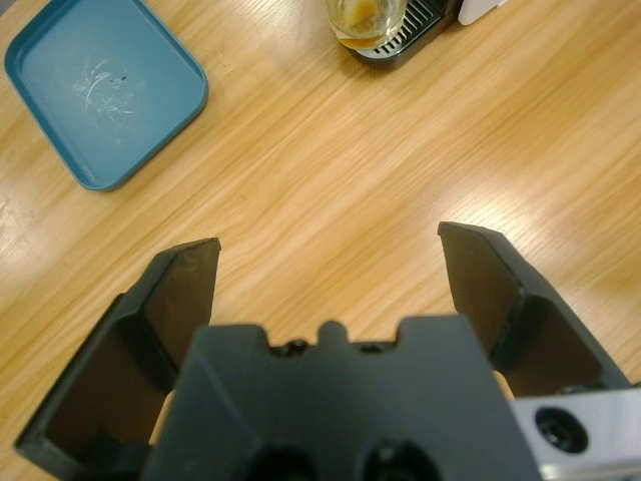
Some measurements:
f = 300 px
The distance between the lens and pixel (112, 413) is 6.6 cm.
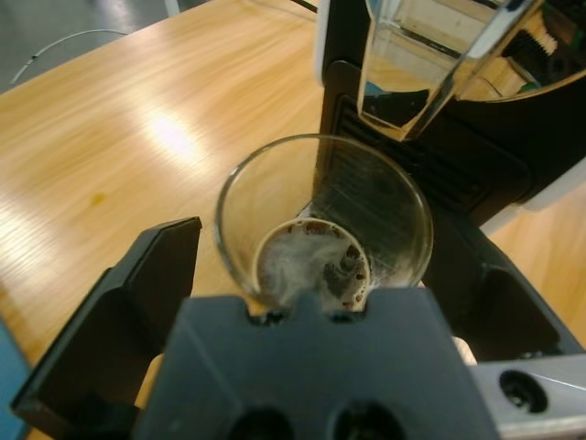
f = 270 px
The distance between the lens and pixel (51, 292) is 17.5 cm.
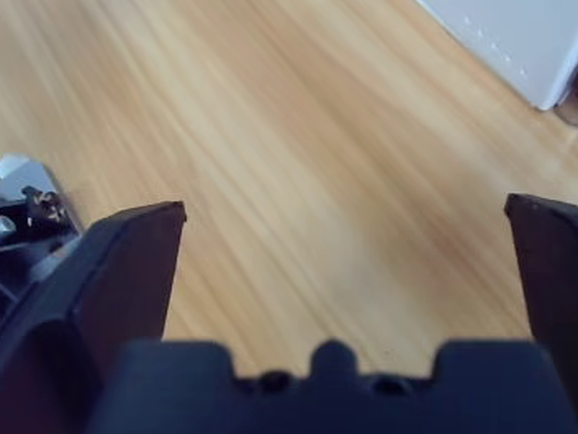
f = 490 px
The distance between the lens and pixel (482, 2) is 26.3 cm.
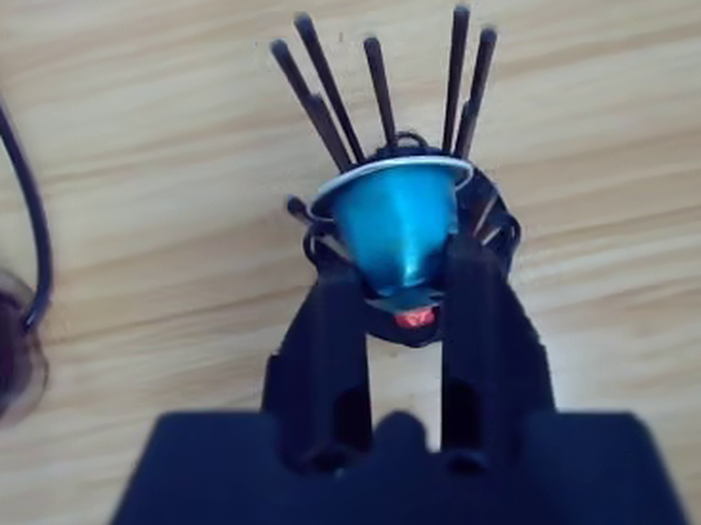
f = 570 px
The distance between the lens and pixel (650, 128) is 30.9 cm.
